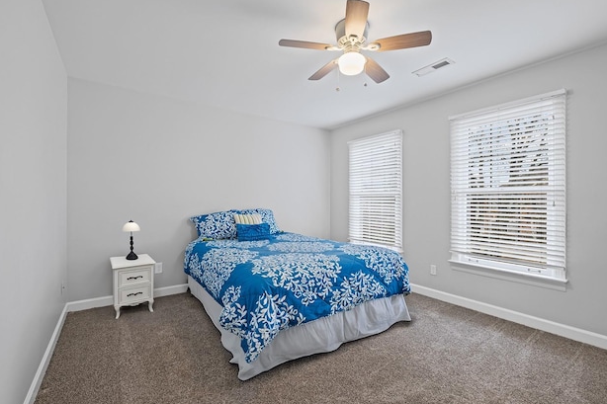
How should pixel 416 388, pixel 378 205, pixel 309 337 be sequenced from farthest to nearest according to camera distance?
pixel 378 205 → pixel 309 337 → pixel 416 388

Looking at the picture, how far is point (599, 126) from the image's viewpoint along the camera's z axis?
2522 millimetres

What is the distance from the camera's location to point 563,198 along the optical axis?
2.71m

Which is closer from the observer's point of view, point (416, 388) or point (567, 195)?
point (416, 388)

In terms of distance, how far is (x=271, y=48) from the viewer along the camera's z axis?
2626mm

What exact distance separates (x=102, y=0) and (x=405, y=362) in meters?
3.39

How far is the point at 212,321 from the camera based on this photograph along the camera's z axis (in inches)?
117

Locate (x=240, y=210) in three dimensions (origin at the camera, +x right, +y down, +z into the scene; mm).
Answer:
(-904, 130, 4270)

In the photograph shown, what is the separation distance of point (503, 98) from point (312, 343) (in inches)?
123

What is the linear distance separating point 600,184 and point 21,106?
4232 millimetres

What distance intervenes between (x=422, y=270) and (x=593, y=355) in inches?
69.2

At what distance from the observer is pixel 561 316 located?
2.71 m

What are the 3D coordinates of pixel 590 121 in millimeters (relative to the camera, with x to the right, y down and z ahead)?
(2518, -710, 2565)

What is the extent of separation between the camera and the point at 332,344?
244 centimetres

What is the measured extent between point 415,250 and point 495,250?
3.27 ft

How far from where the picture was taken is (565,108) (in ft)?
8.83

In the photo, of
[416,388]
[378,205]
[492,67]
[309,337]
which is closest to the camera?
[416,388]

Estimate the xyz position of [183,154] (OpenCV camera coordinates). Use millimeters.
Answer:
(-1606, -632, 3979)

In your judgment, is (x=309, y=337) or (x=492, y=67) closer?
(x=309, y=337)

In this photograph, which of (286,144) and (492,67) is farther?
(286,144)

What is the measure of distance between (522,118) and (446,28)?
1.39m

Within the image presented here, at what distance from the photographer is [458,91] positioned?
352 cm

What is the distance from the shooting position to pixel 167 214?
3857 millimetres
